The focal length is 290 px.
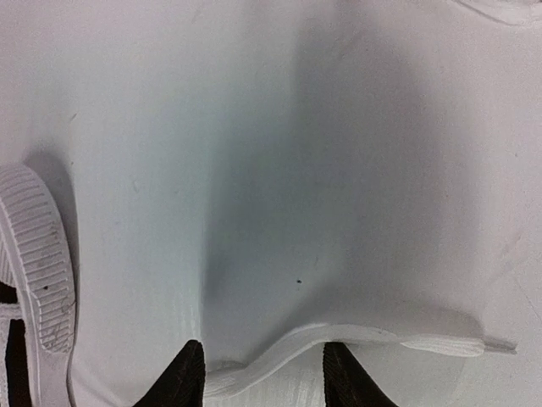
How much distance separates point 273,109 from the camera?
97 mm

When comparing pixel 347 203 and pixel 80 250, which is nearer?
pixel 347 203

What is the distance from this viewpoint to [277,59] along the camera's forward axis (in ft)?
0.315

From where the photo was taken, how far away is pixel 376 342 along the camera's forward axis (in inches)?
3.55

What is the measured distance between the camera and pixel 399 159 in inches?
3.41

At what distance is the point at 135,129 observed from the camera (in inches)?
4.46

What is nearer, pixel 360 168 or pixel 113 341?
pixel 360 168

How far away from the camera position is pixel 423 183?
85 mm

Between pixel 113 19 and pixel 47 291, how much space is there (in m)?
0.139

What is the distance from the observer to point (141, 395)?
121 millimetres

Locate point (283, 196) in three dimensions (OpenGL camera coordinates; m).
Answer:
(0.006, 0.003, -0.097)

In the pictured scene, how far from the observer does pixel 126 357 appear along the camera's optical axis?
12.1 centimetres

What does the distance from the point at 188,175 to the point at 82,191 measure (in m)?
0.062

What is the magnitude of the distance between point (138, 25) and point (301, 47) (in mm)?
81

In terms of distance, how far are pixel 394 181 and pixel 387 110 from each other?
0.023 metres

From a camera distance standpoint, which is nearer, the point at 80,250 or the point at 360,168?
the point at 360,168

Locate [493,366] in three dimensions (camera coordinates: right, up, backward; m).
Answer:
(0.089, -0.063, -0.077)
